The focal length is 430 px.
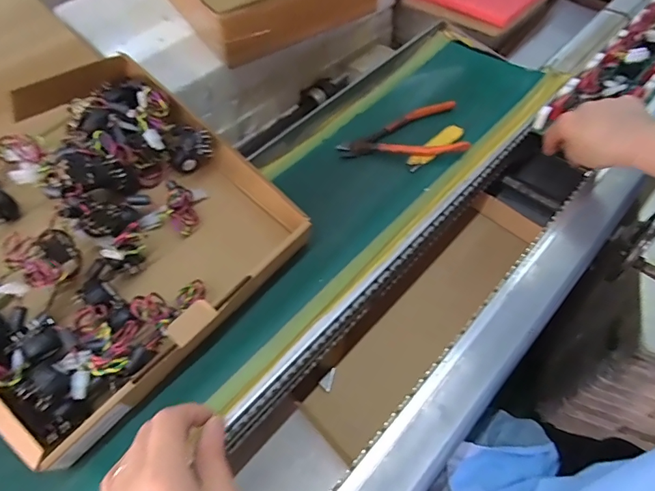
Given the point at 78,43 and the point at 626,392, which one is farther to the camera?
the point at 626,392

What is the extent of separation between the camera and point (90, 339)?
35.8 centimetres

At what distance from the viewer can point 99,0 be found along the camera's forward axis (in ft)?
2.20

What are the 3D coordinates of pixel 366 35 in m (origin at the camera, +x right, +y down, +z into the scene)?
(0.067, -0.364, 0.752)

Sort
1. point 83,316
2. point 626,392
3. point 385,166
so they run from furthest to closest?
point 626,392 > point 385,166 > point 83,316

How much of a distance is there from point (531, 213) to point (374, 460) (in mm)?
425

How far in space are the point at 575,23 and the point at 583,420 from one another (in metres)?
0.81

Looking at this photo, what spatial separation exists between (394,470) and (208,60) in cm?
53.2

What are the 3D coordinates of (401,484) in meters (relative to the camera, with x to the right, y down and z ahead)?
(0.054, 0.176, 0.320)

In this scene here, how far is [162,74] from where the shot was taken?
21.77 inches

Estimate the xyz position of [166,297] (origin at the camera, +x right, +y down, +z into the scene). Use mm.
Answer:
(-159, 52, 428)

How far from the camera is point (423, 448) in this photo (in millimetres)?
331

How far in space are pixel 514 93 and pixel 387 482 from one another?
0.50 meters

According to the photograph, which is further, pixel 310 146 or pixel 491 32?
pixel 491 32

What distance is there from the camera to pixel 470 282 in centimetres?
56.6

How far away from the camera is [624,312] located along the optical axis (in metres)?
0.71

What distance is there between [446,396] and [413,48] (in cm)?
49.2

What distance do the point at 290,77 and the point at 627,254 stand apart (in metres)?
0.54

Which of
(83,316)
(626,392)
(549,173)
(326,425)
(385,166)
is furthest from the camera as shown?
(626,392)

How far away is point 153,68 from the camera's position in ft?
1.80

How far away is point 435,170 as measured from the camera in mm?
500

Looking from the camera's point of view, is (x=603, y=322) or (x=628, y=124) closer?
(x=628, y=124)

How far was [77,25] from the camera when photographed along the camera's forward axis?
0.63m
